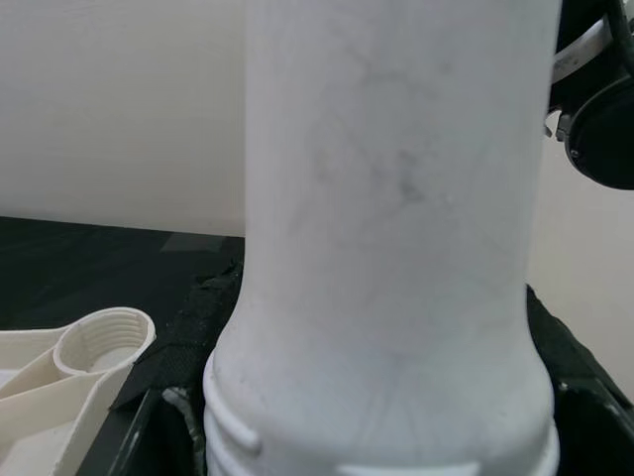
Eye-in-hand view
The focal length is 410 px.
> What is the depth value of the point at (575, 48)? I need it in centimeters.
Maybe 19.6cm.
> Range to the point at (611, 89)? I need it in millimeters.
I'd say 191mm.
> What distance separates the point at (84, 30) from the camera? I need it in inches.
Roughly 15.1in.
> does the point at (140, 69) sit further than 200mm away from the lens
Yes
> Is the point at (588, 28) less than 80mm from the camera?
No
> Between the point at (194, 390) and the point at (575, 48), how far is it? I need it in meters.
Best guess: 0.227m.
